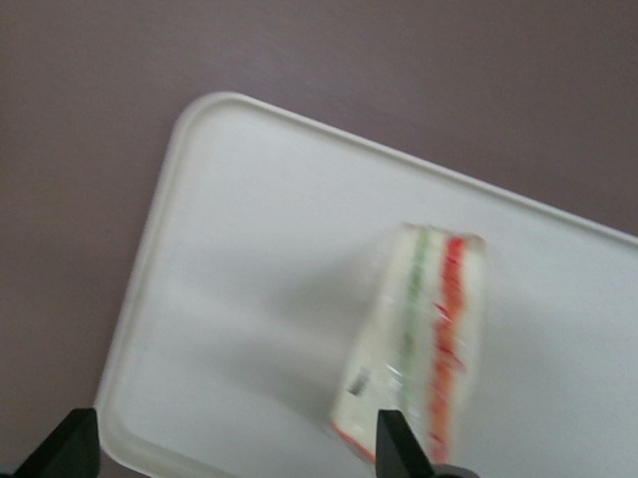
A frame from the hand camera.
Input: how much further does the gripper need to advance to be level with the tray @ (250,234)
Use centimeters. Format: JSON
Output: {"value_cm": 15}
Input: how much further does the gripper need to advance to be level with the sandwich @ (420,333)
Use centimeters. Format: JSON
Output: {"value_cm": 14}
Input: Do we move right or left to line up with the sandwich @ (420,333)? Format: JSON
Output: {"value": "right"}
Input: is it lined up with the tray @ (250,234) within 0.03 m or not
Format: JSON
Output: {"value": false}
